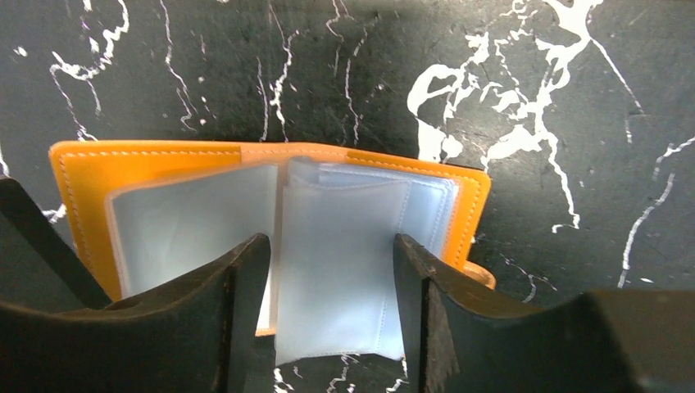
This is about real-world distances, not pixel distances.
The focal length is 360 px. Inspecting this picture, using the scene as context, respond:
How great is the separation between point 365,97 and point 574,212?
3.83 inches

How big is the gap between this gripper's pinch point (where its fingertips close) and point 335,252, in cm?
0.6

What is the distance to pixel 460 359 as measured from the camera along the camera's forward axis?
6.5cm

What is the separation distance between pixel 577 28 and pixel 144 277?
0.176m

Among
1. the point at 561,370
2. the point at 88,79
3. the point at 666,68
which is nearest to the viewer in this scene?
the point at 561,370

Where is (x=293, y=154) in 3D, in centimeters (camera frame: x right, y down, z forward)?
(-2.1, -1.8, 13.6)

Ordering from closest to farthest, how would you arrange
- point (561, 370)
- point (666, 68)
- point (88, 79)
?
point (561, 370), point (666, 68), point (88, 79)

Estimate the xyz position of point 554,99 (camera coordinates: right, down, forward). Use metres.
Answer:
(0.075, -0.036, 0.127)

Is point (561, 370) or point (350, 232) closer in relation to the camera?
point (561, 370)

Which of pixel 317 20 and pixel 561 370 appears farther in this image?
pixel 317 20

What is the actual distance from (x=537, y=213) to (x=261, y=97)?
12.1cm

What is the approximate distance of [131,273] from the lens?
5.05 inches

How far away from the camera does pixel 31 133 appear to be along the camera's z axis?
6.15 inches

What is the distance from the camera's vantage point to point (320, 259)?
15.3cm

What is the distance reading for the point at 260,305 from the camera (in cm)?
13.1

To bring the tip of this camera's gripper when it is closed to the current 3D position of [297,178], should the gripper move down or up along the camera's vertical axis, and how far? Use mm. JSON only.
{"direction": "up", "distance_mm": 26}

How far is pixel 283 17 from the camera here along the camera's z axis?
12.5 cm

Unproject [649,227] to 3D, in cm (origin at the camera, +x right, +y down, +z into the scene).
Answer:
(12.4, 1.1, 14.4)

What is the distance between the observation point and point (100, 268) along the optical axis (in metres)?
0.136

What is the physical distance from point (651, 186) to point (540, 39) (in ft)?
0.244

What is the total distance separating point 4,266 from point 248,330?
0.218 ft

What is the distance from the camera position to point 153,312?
0.218 feet

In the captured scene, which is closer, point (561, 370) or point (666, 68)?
point (561, 370)

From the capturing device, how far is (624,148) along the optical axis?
132 mm

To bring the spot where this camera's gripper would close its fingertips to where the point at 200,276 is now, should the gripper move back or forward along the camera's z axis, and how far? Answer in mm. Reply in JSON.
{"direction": "back", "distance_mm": 53}

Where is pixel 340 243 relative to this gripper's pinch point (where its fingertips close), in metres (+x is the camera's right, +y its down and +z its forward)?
(0.005, 0.001, 0.000)

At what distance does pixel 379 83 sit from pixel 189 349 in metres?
0.105
